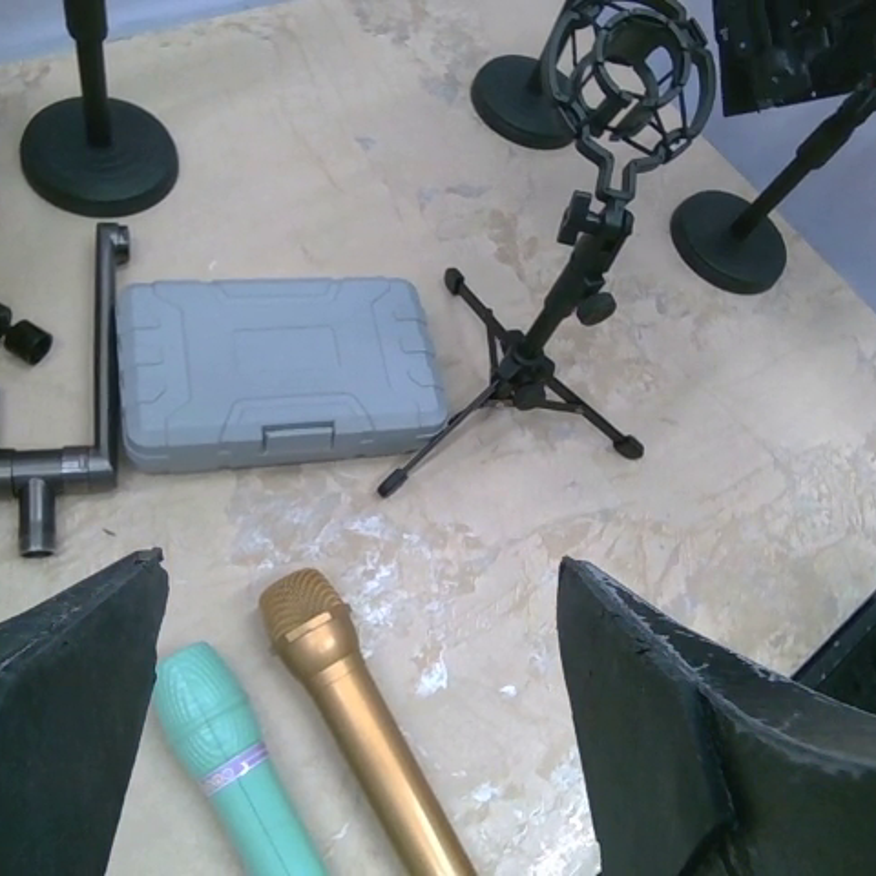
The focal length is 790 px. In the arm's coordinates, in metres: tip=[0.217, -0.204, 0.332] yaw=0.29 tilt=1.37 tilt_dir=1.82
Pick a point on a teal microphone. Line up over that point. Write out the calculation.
Teal microphone: at (207, 719)
Going straight down, the gripper lands at: (260, 772)
Gap right in the picture ≈ -0.029 m
Gap up in the picture ≈ 0.022 m
Picture right, in the arm's axes = (cos(yaw), sin(yaw)) = (cos(0.29), sin(0.29)) = (0.958, 0.286)
Picture up, in the arm's axes = (-sin(yaw), cos(yaw)) = (-0.286, 0.958)
Move = gap right × picture right + gap up × picture up = -0.029 × (0.958, 0.286) + 0.022 × (-0.286, 0.958) = (-0.034, 0.013) m
New position = tip + move = (0.217, -0.204) + (-0.034, 0.013) = (0.183, -0.191) m
Distance to move = √((-0.034)² + 0.013²) = 0.036 m
Lined up before moving (within 0.02 m)? 0.036 ≥ 0.02, so no
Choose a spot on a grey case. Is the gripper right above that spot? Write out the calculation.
Grey case: at (276, 369)
Going straight down, the gripper lands at: (260, 772)
Gap right in the picture ≈ -0.013 m (measured in the arm's xy plane; from this camera angle, the point appears right of the landing spot)
Gap up in the picture ≈ 0.226 m
Picture right, in the arm's axes = (cos(yaw), sin(yaw)) = (cos(0.29), sin(0.29)) = (0.958, 0.286)
Picture up, in the arm's axes = (-sin(yaw), cos(yaw)) = (-0.286, 0.958)
Move = gap right × picture right + gap up × picture up = -0.013 × (0.958, 0.286) + 0.226 × (-0.286, 0.958) = (-0.077, 0.213) m
New position = tip + move = (0.217, -0.204) + (-0.077, 0.213) = (0.140, 0.009) m
Distance to move = √((-0.077)² + 0.213²) = 0.226 m
Lined up (within 0.02 m)? 0.226 ≥ 0.02, so no
